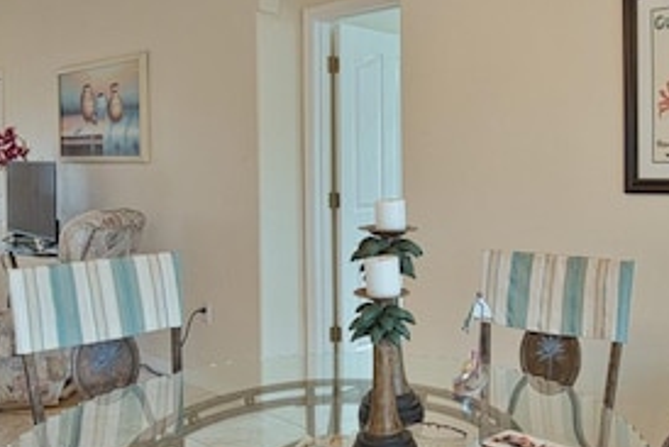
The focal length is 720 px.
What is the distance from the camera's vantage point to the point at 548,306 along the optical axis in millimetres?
2101

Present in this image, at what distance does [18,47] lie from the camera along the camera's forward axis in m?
6.06

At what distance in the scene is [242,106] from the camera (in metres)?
3.87

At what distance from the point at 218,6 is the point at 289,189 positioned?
3.50 ft

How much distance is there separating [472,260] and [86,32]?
11.7 ft

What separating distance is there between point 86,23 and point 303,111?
2.08 meters

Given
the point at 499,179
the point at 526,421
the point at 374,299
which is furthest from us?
the point at 499,179

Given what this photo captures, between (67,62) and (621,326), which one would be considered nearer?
(621,326)

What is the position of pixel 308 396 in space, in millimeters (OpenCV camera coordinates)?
(-59, 470, 2019)

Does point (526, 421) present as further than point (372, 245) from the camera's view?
Yes

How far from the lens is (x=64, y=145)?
548cm

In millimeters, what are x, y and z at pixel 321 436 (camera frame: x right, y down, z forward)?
(-22, 484, 1695)

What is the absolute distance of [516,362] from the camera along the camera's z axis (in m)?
2.64

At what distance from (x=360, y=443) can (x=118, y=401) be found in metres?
0.90

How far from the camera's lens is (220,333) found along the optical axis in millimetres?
4121

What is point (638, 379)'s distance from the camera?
2.26m

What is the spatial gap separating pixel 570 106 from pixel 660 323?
765mm

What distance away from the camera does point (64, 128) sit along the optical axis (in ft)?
17.9

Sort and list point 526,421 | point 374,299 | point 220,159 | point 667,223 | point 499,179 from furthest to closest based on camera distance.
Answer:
point 220,159, point 499,179, point 667,223, point 526,421, point 374,299

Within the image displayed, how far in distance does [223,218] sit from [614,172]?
2.36 metres

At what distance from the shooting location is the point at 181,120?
4316 mm

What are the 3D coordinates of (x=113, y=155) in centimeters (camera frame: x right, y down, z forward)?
(-144, -46, 495)

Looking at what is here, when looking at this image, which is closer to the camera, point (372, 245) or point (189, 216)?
point (372, 245)
